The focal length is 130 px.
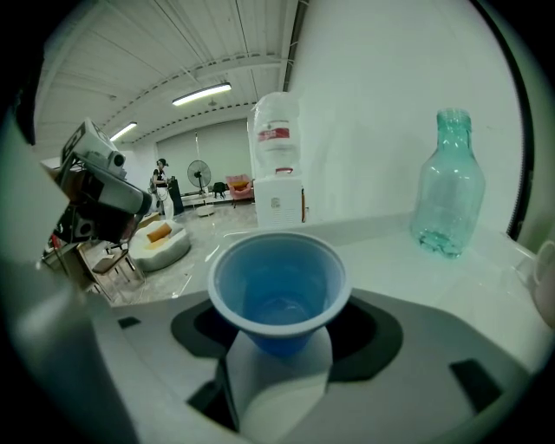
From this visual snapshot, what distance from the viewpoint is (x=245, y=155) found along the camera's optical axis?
3.649 m

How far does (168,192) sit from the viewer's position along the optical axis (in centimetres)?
261.7

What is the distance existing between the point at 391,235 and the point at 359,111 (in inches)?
24.05

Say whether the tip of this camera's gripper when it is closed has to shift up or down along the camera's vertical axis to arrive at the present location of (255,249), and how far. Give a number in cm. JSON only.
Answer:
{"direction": "up", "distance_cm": 2.9}

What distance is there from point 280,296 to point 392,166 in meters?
0.535

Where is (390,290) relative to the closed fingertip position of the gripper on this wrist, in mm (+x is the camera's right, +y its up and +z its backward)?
(135, -30, -9)

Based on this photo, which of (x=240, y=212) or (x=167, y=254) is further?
(x=240, y=212)

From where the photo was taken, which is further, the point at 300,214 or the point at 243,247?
the point at 300,214

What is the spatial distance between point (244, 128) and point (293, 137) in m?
3.655

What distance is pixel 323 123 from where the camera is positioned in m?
0.854

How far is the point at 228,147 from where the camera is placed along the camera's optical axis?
11.447ft

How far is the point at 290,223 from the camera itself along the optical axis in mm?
806

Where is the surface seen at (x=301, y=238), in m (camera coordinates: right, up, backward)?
(0.016, -0.015, -0.101)

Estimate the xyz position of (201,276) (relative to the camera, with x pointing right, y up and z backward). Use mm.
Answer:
(-94, -67, -132)

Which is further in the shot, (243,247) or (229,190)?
(229,190)

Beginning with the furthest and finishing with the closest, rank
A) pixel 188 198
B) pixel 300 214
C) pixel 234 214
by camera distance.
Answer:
pixel 188 198, pixel 234 214, pixel 300 214

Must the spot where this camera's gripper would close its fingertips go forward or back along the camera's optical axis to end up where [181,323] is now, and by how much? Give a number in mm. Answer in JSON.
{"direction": "back", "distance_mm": 62}

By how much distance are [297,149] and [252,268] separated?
2.554 ft

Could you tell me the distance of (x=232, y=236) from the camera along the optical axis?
0.209m

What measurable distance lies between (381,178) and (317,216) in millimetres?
893

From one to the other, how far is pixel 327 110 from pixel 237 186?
10.358ft

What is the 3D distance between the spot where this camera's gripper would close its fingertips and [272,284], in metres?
0.007

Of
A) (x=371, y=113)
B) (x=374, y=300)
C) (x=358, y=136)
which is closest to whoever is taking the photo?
(x=374, y=300)

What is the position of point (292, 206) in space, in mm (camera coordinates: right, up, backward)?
(66, 74, -768)

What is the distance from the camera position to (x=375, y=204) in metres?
0.481

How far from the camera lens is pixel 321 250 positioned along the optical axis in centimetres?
9.4

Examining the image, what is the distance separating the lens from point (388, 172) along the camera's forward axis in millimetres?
389
